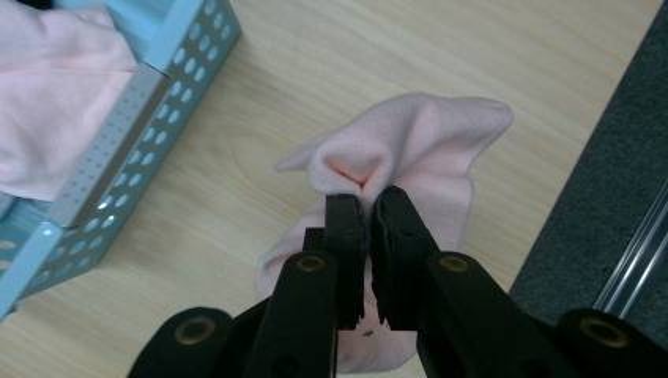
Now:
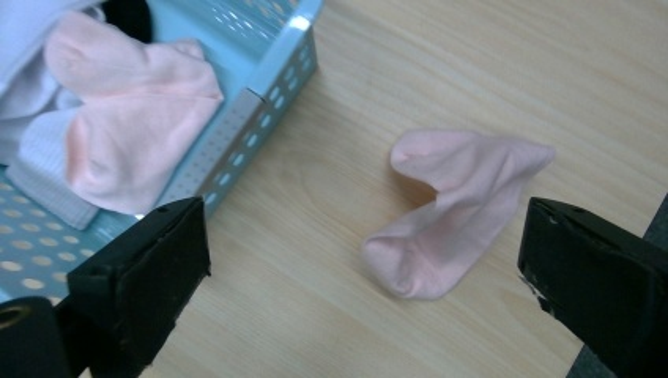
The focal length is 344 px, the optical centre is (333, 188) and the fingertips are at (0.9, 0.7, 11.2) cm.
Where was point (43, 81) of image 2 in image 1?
out of view
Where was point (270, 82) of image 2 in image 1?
[171, 54]
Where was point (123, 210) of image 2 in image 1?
[41, 197]
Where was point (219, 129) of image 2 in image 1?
[119, 109]
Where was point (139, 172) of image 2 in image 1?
[52, 156]
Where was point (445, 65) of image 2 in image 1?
[374, 28]
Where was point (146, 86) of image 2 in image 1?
[47, 60]
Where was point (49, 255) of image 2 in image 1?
out of view
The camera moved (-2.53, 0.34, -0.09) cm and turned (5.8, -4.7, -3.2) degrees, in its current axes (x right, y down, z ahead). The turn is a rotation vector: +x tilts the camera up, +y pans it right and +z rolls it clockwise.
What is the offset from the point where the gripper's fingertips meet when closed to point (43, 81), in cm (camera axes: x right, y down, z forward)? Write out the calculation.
Match in image 1: out of view, so can't triangulate
Depth by eye: about 22.9 cm
Right of the camera: about -19.5 cm
Down from the camera: about -7.2 cm
From the fingertips = (right, down, depth) - fingertips = (-19.5, -7.2, 22.9) - (0.9, 0.7, 11.2) = (-20.4, -7.9, 11.7) cm
Is that point where the fingertips would close? no
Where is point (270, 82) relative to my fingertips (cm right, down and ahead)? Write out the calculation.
Match in image 1: (171, 54)
Lens distortion: small
Without the rotation = (171, 54) rotated by (-5.8, 4.7, 3.2) degrees = (215, 89)
Parallax in x = 215 - 270 = -55 px
Pixels from centre = 215 - 333 = -118 px
Depth = (focal length * move right - pixels from centre * move ahead) / parallax = (344 * (-2.53) - (-118) * (-0.09)) / (-55) = (-870.32 - 10.62) / (-55) = -880.94 / (-55) = 16.0 cm
Right of the camera = (x - centre x) * depth / focal length = (270 - 333) * 16.0 / 344 = -2.9 cm
Down from the camera = (y - centre y) * depth / focal length = (82 - 188) * 16.0 / 344 = -4.9 cm
From the fingertips = (right, down, depth) - fingertips = (-2.9, -4.9, 16.0) - (0.9, 0.7, 11.2) = (-3.8, -5.6, 4.8) cm
Is that point where the fingertips would close? no
